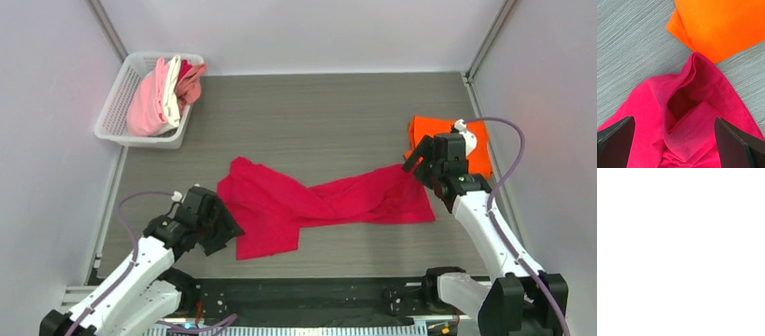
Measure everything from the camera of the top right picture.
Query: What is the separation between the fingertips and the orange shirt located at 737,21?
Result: 132 mm
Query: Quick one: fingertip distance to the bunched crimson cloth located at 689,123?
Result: 68 mm
